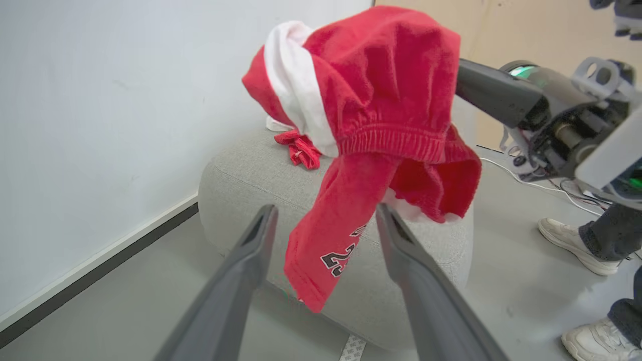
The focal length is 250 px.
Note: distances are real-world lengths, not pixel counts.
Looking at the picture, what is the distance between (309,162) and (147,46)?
448 millimetres

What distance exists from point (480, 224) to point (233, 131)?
1.01 m

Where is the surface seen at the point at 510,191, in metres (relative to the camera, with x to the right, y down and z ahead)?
(0.918, 0.001, 1.160)

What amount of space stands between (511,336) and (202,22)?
114.9cm

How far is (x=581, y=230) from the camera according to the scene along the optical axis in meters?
0.82

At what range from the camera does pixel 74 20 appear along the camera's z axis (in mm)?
399

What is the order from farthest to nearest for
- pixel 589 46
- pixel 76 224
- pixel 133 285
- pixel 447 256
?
1. pixel 589 46
2. pixel 133 285
3. pixel 76 224
4. pixel 447 256

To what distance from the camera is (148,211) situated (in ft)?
2.21

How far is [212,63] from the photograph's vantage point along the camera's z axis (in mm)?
677

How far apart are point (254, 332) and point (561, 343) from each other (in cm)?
80.7

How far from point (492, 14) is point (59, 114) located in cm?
167.3

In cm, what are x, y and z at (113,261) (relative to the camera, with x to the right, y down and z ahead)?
(-55.0, 18.8, 62.4)

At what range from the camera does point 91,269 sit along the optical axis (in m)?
0.57

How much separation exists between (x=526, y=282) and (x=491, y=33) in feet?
3.89

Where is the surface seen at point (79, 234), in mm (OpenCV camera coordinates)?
(-556, 100, 536)

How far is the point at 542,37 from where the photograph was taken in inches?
43.79

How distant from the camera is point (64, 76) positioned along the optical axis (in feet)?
1.37

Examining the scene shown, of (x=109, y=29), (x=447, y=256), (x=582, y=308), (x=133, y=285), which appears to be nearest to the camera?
(x=447, y=256)

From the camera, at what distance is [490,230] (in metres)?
0.94

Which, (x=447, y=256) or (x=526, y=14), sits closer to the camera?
(x=447, y=256)

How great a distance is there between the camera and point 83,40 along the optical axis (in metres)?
0.42

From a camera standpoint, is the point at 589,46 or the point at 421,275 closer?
the point at 421,275
